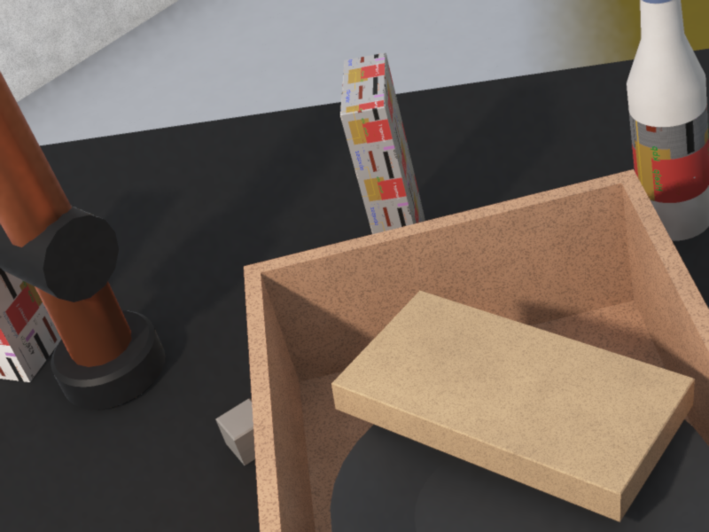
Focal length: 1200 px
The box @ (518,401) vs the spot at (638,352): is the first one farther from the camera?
no
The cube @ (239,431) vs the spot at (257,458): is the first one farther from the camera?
yes
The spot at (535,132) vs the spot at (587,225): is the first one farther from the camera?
yes
